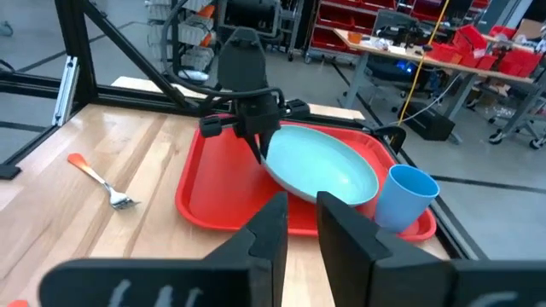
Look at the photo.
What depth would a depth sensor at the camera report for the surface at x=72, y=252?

0.34 m

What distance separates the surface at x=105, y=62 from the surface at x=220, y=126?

2.88 m

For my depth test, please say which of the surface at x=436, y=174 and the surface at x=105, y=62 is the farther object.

The surface at x=105, y=62

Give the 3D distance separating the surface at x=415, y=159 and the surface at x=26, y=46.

3.93 m

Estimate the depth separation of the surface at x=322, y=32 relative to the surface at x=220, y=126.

3.66 m

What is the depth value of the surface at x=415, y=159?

2.38 m

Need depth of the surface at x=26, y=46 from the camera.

2.79 m

